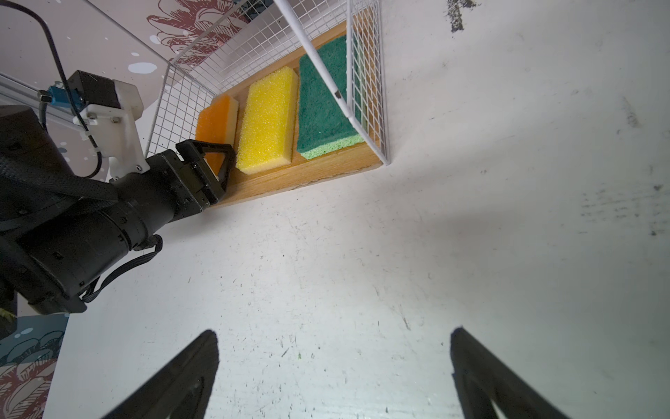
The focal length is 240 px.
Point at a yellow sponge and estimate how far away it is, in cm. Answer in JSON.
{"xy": [268, 123], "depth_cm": 27.2}
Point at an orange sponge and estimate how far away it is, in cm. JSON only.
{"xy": [217, 118], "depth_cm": 33.4}
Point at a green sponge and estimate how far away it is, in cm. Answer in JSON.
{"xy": [326, 134], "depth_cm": 22.0}
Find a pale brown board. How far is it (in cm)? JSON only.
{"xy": [354, 159], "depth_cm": 22.4}
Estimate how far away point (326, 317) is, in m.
0.213
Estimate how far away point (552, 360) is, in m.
0.137
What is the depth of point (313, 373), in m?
0.206
